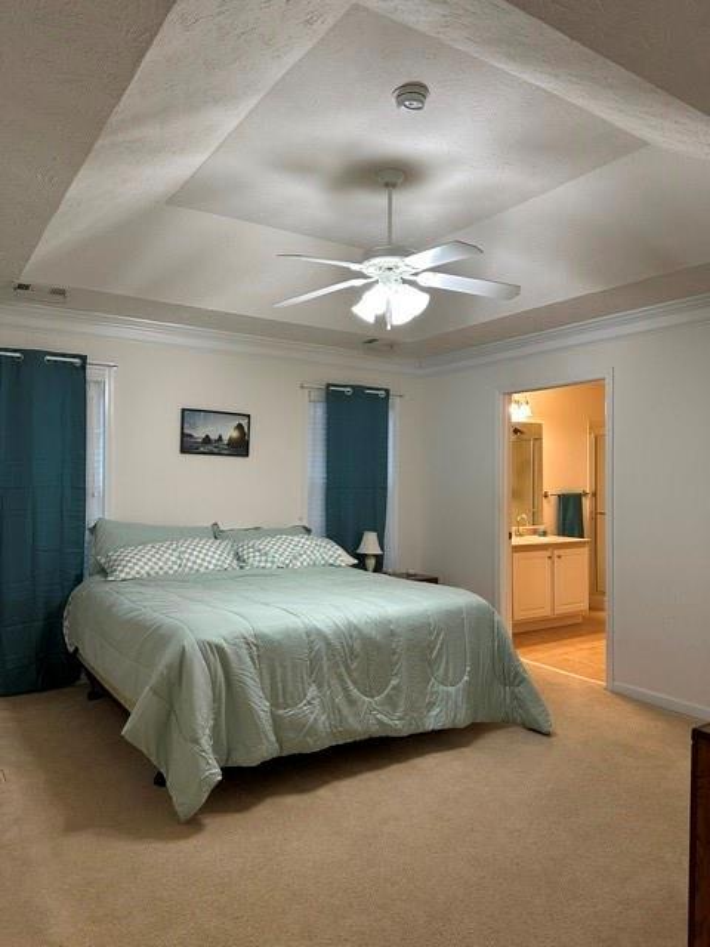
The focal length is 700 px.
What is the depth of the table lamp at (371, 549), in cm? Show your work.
Opposite edges: (376, 532), (364, 567)
Real size ~ 28.7 cm
Apparent size = sqrt((376 - 364)**2 + (567 - 532)**2) = 37 px
Distance from the camera = focal length * real size / apparent size = 700 * 28.7 / 37 = 543.0 cm
